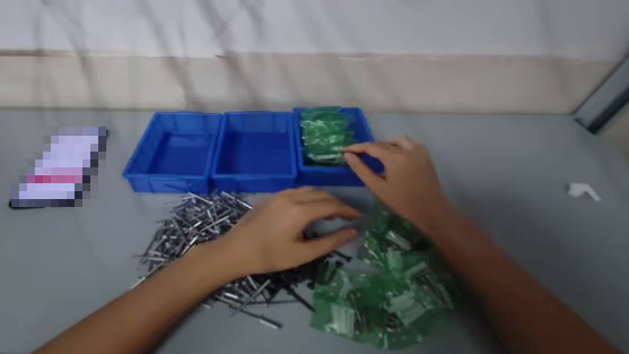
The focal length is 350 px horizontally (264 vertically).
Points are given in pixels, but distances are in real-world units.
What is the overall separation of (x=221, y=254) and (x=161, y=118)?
10.20 inches

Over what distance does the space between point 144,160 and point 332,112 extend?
0.861ft

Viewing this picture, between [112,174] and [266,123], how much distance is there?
8.58 inches

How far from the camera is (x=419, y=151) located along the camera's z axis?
1.281ft

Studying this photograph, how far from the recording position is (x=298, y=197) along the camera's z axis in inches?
13.08

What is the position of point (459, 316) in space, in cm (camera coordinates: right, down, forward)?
(11.3, 14.1, 37.0)

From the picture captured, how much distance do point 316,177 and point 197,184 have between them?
142mm

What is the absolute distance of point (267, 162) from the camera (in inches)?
17.48

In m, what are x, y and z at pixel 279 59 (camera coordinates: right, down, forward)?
(-0.045, -0.215, 0.464)

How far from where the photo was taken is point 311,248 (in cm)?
33.0

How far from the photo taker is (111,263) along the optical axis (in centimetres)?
36.3

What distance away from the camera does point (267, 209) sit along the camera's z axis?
1.078 feet

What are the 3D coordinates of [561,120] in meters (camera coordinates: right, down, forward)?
(0.382, -0.121, 0.609)

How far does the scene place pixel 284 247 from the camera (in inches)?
12.60

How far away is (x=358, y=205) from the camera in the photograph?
431mm

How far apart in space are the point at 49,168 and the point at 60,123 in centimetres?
12.2

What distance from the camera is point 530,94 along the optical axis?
0.57 meters
